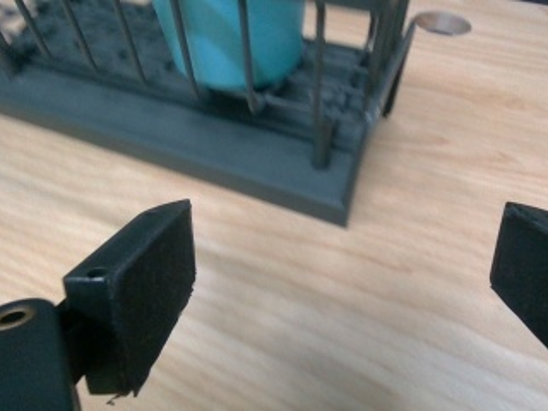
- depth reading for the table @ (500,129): 21.7 cm
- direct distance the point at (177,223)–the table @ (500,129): 21.4 cm
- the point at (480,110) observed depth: 22.9 cm
